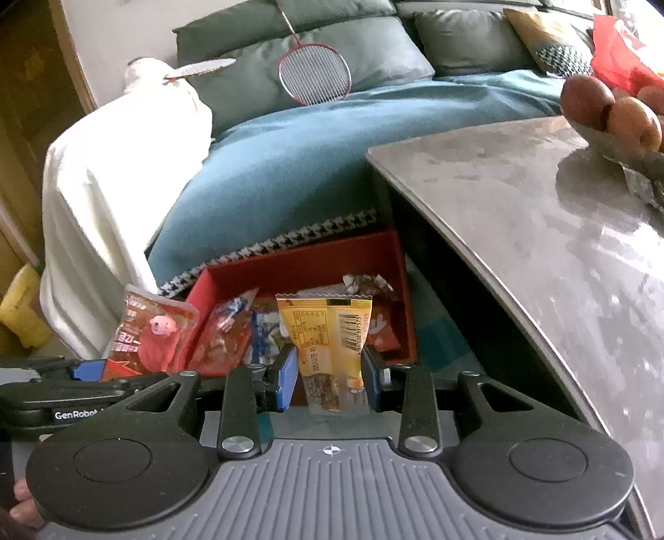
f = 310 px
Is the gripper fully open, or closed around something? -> Closed around a packet
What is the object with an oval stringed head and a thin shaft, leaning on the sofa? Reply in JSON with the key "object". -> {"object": "badminton racket"}
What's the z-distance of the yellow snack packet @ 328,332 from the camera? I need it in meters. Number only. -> 0.134
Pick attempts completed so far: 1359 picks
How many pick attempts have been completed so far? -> 1359 picks
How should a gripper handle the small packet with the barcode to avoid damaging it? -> Grip it gently, without crushing it
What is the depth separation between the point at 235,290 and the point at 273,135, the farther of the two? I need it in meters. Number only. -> 0.149
